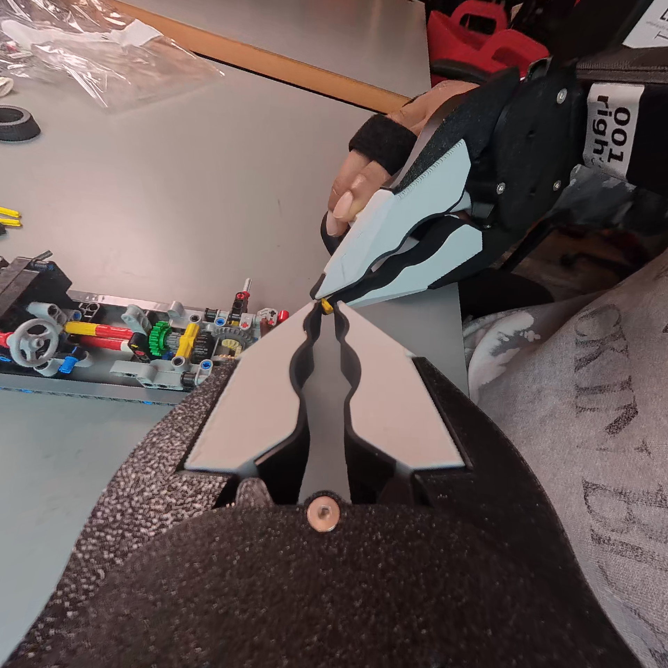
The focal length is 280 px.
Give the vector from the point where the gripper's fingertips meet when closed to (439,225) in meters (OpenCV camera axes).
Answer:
(0.060, -0.048, 0.008)

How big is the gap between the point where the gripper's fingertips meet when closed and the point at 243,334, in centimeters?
7.1

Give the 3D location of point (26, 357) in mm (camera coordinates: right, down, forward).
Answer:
(-151, 12, 138)

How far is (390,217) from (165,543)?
14.1 centimetres

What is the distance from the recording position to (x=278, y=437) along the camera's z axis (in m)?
0.070

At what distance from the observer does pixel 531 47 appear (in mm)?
662

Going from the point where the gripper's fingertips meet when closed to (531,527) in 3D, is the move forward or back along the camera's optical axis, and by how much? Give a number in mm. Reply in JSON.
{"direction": "back", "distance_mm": 99}

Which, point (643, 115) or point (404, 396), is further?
point (643, 115)

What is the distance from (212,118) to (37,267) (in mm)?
340

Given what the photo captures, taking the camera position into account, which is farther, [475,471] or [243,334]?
[243,334]

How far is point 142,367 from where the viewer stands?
0.163m

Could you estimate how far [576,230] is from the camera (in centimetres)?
184.2

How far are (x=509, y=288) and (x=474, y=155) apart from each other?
0.307 metres

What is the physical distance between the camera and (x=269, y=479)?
67 millimetres

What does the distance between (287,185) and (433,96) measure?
0.705 ft

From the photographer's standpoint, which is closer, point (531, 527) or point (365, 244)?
point (531, 527)

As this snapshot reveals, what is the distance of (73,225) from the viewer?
240 mm

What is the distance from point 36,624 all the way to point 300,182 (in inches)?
14.79

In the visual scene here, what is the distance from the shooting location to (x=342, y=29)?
2.104ft

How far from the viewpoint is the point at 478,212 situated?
16.2cm

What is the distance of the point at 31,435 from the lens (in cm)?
15.7

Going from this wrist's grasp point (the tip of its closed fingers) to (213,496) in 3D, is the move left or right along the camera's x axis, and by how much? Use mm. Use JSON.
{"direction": "left", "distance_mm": 25}

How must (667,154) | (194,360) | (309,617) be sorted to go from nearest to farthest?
1. (309,617)
2. (667,154)
3. (194,360)

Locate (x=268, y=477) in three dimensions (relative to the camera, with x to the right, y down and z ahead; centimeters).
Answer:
(-1.6, 3.4, 6.6)

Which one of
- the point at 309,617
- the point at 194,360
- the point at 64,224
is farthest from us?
the point at 64,224

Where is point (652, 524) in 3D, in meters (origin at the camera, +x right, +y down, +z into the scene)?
(0.126, 0.076, 0.111)

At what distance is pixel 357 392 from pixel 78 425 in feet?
0.588
